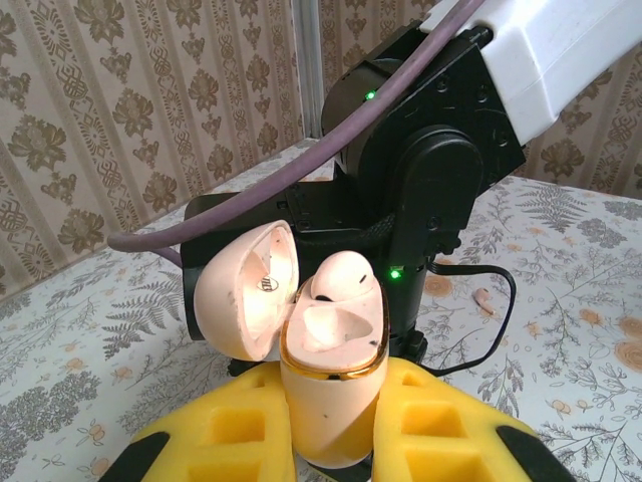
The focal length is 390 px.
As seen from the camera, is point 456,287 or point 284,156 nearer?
point 456,287

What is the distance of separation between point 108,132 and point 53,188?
11.2 cm

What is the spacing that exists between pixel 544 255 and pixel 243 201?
1.578 ft

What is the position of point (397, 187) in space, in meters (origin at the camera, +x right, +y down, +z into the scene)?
(0.028, -0.020, 0.147)

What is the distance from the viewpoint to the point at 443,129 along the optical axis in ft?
0.462

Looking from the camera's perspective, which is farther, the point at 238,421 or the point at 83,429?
the point at 83,429

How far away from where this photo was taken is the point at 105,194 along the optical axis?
0.601 meters

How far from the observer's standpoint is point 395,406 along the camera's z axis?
6.8 centimetres

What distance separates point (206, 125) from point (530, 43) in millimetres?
664

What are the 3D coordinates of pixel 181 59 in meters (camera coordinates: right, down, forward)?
(-0.237, -0.300, 0.641)

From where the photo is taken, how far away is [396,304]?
19.8cm

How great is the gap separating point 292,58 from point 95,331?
680mm

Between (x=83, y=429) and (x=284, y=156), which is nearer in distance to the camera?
(x=83, y=429)

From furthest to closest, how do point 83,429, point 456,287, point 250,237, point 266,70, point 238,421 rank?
point 266,70 → point 456,287 → point 83,429 → point 250,237 → point 238,421

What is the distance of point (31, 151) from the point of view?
0.505 m

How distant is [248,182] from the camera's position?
2.416 ft

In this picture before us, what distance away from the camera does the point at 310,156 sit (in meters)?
0.135

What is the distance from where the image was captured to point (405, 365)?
0.083m

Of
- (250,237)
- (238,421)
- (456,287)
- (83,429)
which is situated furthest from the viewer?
(456,287)

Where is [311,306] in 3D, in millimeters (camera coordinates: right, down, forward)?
(-3, 15, 89)

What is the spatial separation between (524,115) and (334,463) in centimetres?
14.3

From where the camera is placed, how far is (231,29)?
703 mm

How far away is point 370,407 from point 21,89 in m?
0.602
